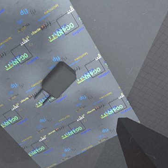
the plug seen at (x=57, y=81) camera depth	0.229 metres
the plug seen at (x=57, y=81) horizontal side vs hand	right
